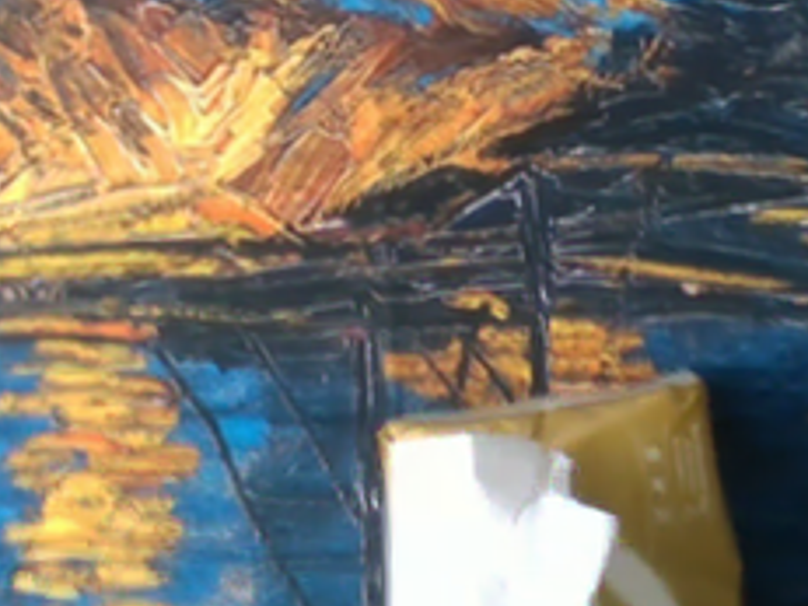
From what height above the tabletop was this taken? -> 45.6 cm
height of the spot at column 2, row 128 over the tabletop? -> 0.0 cm
